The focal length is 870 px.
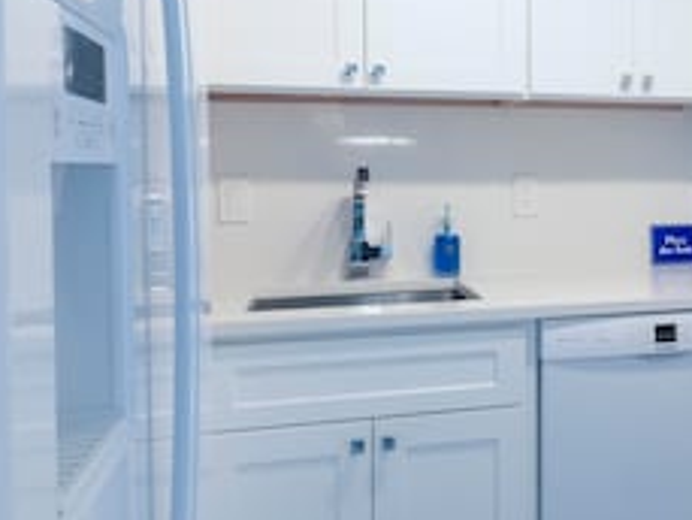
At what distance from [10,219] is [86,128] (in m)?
0.18

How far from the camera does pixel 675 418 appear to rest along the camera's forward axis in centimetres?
208

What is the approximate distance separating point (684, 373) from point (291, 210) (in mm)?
1147

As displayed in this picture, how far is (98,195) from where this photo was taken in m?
0.73

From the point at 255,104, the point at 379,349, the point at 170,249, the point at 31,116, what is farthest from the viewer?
the point at 255,104

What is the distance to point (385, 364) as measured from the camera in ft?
6.52

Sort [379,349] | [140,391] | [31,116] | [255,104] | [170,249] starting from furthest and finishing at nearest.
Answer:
[255,104]
[379,349]
[170,249]
[140,391]
[31,116]

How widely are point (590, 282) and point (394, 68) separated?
0.82 meters

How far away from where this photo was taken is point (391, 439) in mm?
1990

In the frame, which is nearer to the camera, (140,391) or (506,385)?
(140,391)

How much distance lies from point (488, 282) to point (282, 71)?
83 cm

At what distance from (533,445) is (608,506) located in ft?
0.81

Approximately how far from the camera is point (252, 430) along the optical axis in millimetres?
1950

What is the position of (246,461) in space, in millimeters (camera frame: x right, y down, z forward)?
(-181, 405, 1955)

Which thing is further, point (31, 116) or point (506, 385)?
point (506, 385)

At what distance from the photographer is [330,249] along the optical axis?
2.53m

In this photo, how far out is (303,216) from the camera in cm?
252

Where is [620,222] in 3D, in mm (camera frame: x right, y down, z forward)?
(859, -113, 2627)

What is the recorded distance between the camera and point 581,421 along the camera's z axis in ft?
6.74

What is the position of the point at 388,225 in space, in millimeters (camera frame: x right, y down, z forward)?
(133, -102, 2544)

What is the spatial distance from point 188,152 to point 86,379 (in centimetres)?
32

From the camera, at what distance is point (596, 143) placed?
8.53 feet
